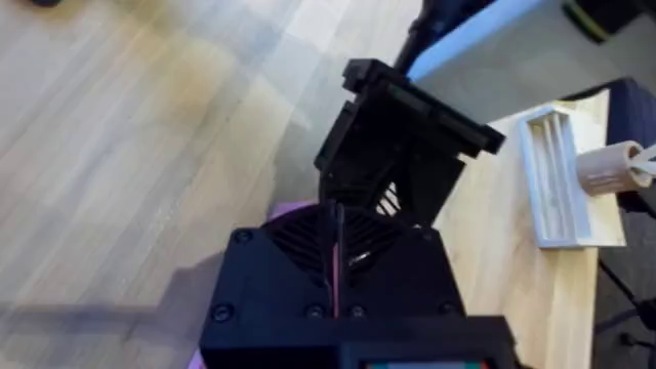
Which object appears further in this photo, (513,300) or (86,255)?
(513,300)

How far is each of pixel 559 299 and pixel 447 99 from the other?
0.414 meters

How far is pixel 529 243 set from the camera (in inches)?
19.32

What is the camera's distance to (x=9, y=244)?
24.4cm

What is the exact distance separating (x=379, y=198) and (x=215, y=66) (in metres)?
0.195

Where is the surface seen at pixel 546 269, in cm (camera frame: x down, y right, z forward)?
(11.9, 28.4, 49.7)

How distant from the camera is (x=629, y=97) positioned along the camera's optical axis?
4.002 ft

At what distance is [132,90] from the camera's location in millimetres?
299

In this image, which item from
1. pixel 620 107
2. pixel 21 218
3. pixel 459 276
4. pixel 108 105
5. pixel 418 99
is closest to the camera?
pixel 418 99

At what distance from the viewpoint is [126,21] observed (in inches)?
12.15

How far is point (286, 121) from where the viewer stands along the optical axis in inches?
14.13

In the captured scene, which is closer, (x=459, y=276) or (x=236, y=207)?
(x=236, y=207)

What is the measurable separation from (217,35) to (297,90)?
0.088 meters

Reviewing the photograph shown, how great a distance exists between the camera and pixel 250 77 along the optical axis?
0.351 meters

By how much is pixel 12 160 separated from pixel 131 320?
5.35 inches

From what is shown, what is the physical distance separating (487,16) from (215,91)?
0.238m

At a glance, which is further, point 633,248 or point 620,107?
point 633,248

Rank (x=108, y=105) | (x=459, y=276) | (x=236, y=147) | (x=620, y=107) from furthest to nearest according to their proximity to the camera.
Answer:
1. (x=620, y=107)
2. (x=459, y=276)
3. (x=236, y=147)
4. (x=108, y=105)

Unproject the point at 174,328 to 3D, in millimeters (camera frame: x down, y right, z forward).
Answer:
(111, -117, 278)

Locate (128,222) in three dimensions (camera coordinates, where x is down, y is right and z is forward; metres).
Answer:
(0.033, -0.152, 0.279)

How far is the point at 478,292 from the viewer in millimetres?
428

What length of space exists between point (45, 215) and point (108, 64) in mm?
124

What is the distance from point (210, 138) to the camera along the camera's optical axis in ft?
1.052
